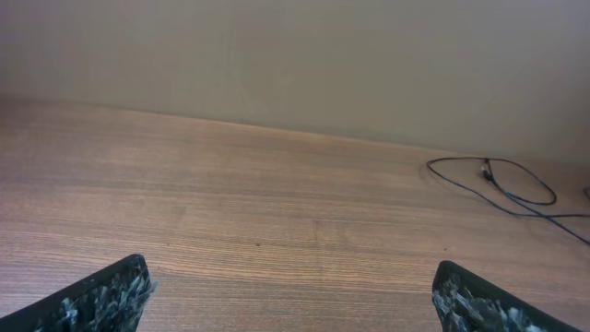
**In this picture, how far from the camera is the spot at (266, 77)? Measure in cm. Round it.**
58

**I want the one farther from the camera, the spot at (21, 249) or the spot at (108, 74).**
spot at (108, 74)

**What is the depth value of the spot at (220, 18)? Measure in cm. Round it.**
52

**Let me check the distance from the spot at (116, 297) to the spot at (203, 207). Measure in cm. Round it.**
31

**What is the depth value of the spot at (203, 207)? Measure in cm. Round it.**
38

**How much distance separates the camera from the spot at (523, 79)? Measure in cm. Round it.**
61

